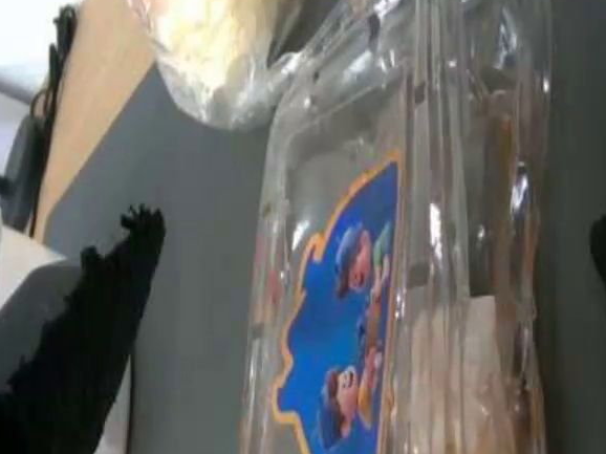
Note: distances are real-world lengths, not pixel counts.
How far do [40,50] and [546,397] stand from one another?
89.3cm

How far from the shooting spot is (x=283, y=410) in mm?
148

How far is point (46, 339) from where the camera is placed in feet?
0.274

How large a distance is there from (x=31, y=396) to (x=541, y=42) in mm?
149

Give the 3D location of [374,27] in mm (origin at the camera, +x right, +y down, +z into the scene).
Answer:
(24, -49, 166)

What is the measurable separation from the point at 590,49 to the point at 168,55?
0.642ft

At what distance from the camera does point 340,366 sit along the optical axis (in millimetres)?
135

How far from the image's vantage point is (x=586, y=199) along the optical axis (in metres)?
0.134

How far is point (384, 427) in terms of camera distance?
120 millimetres

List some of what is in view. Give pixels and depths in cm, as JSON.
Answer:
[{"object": "box", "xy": [374, 290], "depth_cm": 13.3}]

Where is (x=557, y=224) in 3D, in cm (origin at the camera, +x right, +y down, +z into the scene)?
(7.1, 0.0, 13.9)

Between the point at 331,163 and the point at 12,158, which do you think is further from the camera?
the point at 12,158

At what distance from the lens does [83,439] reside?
9.2 centimetres

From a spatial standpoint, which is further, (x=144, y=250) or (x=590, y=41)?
(x=590, y=41)

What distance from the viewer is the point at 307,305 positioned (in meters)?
0.152

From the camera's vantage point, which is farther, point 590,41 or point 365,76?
point 365,76

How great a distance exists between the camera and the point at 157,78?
41.8cm

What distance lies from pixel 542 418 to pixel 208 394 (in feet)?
0.557
